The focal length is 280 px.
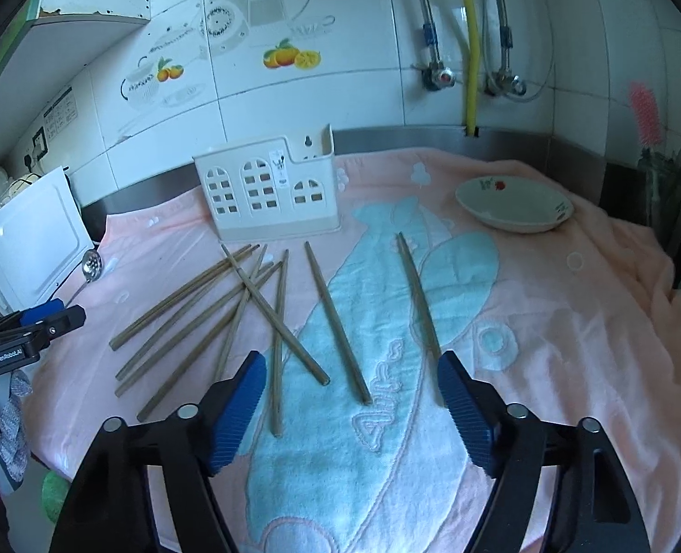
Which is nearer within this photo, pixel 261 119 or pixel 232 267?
pixel 232 267

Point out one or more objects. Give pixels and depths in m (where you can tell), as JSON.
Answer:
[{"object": "yellow hose", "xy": [473, 47]}, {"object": "white bowl", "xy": [514, 204], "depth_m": 0.376}, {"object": "holder", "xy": [269, 194], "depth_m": 0.356}]

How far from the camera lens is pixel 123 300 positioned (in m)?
0.327

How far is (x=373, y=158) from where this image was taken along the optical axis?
454mm

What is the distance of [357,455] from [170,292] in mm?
306

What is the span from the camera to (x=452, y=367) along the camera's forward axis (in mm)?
94

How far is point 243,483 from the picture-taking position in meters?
0.141

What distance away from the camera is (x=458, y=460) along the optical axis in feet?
0.451

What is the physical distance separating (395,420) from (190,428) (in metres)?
0.144

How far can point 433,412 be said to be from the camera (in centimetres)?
16.9

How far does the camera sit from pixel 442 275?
0.283 m

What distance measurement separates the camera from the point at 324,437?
16.6cm

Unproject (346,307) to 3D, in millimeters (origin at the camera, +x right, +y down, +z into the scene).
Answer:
(6, 29, 264)

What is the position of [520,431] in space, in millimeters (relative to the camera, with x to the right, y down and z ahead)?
(48, 42, 56)

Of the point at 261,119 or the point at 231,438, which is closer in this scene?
the point at 231,438

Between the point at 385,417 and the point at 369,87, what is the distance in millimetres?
483

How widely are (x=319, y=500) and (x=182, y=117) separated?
61.5 centimetres

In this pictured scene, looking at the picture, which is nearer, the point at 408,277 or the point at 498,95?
the point at 408,277
